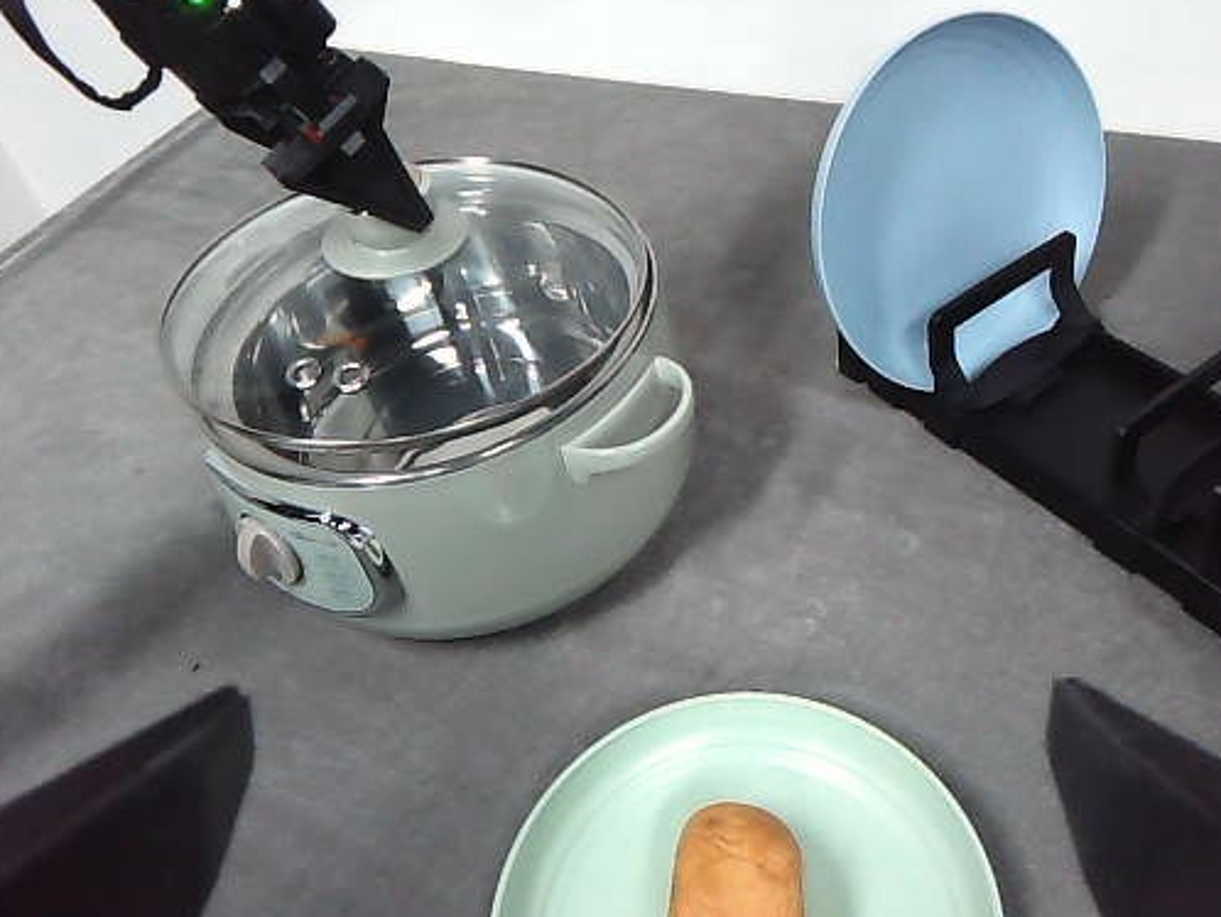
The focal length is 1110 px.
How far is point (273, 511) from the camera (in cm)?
50.6
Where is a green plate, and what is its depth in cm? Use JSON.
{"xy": [901, 874], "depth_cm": 45.3}
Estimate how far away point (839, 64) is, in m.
0.886
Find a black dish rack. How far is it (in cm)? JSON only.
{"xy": [1173, 494], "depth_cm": 54.3}
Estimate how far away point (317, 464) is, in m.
0.498
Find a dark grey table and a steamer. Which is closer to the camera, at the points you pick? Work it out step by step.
Dark grey table: pixel (874, 577), depth ≈ 56.9 cm
Steamer: pixel (447, 494), depth ≈ 48.4 cm
Comparison: 48.4 < 56.9
Closer to the camera: steamer
